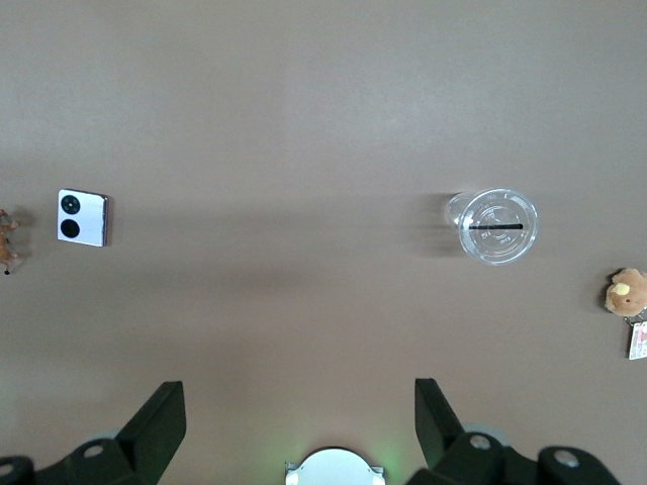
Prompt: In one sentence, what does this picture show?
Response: It shows a view past black gripper fingers of a phone, a clear cup, a plush with a tag and a small brown figure on a plain surface.

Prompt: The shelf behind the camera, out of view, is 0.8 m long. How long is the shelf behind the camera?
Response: The shelf is 0.8 m long.

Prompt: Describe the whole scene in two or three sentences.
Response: A few small objects are spread out on a plain, greyish-beige surface: a small brown figure cut off by the left edge, a silvery phone with two round dark lenses, a clear cup, and a light brown plush with a tag at the right. Black gripper fingers come in from the bottom corners, with a white rounded part between them at the bottom edge.

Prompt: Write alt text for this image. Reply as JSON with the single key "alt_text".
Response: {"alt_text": "A silvery phone, a clear cup, a tagged plush and a small brown figure spaced apart on a plain surface, with black gripper fingers at the bottom."}

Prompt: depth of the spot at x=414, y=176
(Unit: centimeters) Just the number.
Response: 61.5

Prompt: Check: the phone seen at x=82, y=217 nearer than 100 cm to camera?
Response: Yes

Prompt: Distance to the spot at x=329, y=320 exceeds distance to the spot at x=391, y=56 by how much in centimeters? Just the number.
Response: 9.8

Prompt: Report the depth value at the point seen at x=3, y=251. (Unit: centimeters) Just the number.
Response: 64.2

